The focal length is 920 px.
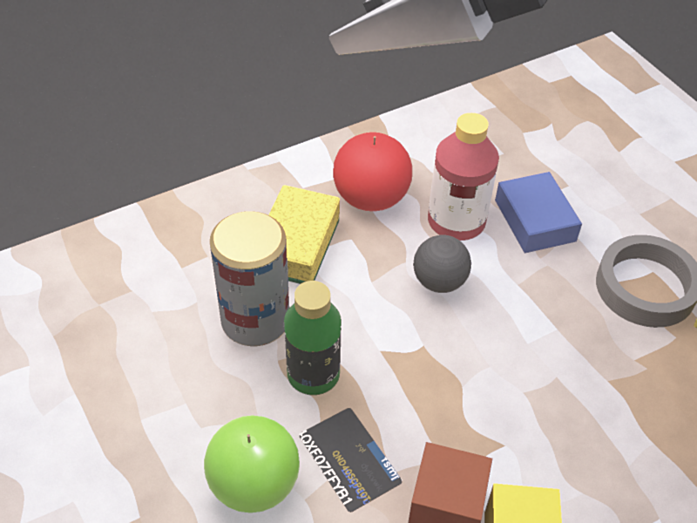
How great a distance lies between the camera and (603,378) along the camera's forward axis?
850 mm

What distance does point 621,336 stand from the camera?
881 millimetres

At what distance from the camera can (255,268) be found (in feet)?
2.542

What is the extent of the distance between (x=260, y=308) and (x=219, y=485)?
0.168 metres

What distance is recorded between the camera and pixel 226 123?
234.1 cm

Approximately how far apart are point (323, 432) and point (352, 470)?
4.4 cm

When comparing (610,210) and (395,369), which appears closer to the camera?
(395,369)

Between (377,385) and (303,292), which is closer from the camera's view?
(303,292)

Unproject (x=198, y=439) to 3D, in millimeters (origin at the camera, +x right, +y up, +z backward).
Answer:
(-131, -155, -801)

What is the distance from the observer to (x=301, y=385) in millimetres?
824

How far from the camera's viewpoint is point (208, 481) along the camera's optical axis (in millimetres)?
729

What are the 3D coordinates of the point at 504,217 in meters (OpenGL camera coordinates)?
(0.166, 0.047, -0.975)

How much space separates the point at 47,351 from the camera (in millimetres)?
856

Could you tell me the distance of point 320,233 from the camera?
0.911 m

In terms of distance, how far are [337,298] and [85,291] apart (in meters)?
0.247

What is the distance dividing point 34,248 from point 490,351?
0.468m
